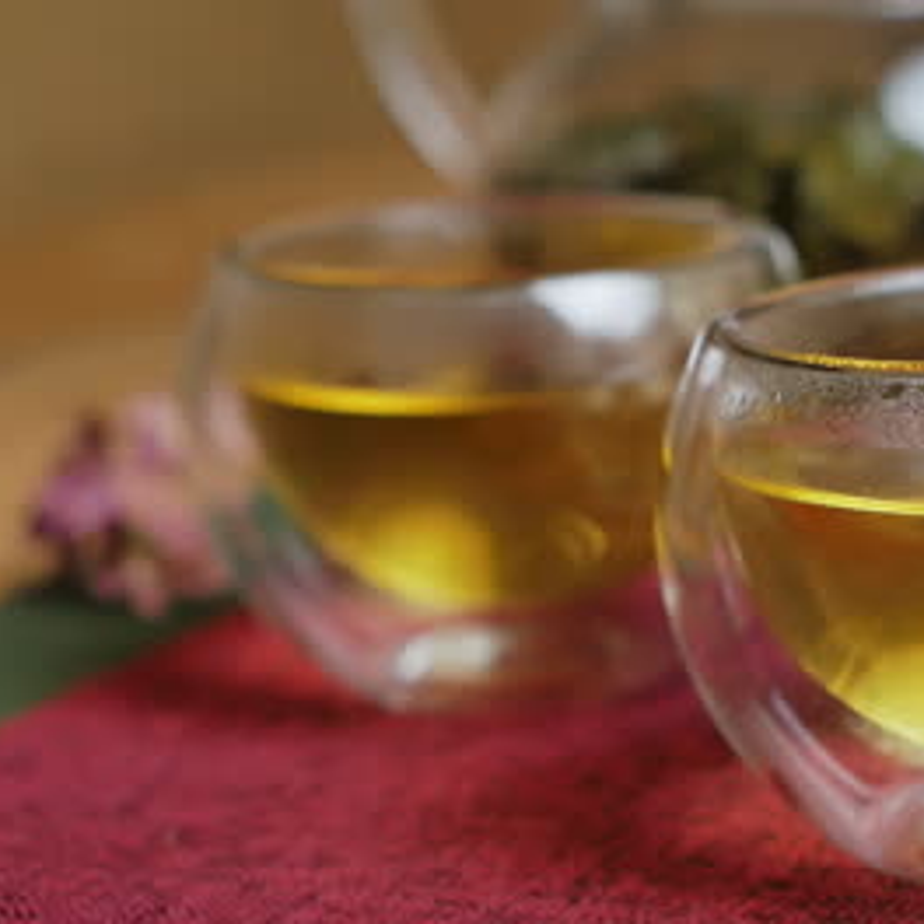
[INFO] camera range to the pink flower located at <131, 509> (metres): 0.414
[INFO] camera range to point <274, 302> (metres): 0.362
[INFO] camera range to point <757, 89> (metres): 0.502
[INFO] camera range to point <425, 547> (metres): 0.361
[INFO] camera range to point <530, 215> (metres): 0.393
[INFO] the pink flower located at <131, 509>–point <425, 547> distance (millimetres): 67
